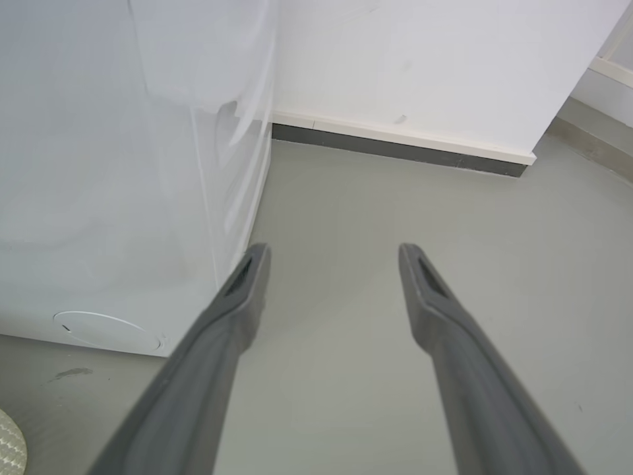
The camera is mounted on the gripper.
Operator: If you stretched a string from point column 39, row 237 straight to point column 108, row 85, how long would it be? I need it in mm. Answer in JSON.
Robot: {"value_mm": 162}
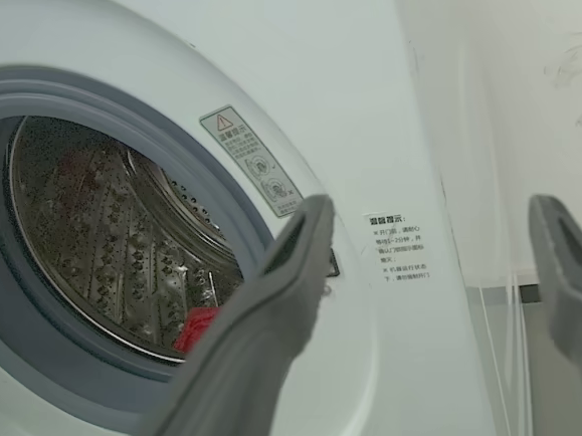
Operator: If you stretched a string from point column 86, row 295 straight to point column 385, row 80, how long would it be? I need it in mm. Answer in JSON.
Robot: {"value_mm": 499}
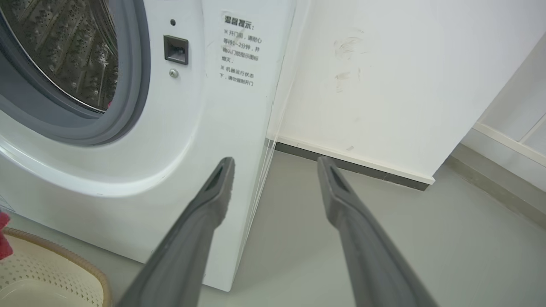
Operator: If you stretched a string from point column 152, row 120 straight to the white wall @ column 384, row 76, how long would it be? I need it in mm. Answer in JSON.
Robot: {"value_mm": 719}
